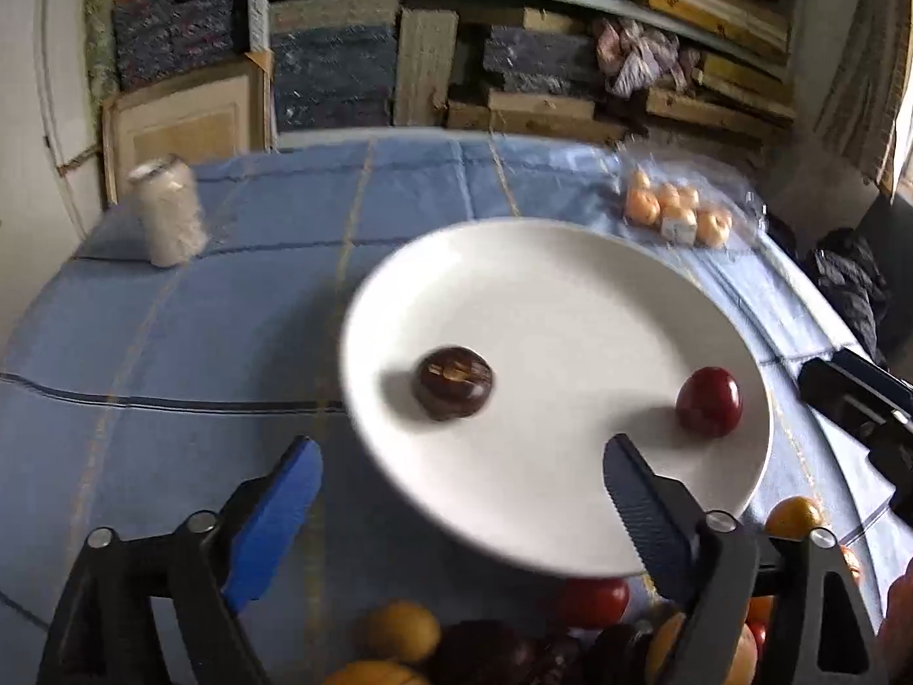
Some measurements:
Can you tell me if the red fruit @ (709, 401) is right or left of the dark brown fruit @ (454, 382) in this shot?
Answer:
right
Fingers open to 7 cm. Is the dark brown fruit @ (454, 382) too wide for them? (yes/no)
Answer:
no
